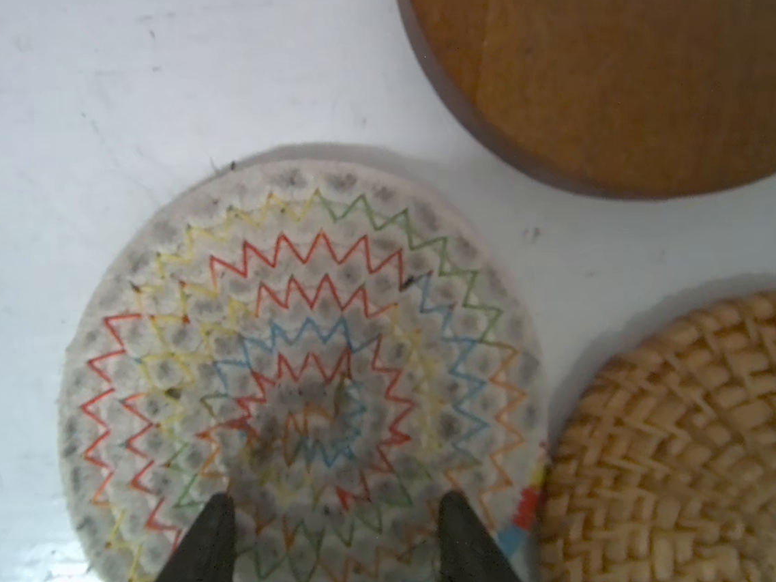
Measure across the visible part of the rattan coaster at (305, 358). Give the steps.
Physical size ≈ 10.3 cm
Edges: (60, 415), (544, 415)
Size in the image = 544 − 60 = 484 px
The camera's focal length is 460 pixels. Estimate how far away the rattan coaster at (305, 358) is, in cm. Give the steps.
Distance from the camera = focal length × physical size / size in the image = 460 × 10.3 / 484 = 9.8 cm
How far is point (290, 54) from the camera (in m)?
0.101
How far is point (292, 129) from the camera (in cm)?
10.2
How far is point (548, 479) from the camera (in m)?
0.100
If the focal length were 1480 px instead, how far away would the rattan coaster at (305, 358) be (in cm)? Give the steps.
Distance from the camera = focal length × physical size / size in the image = 1480 × 10.3 / 484 = 31.5 cm
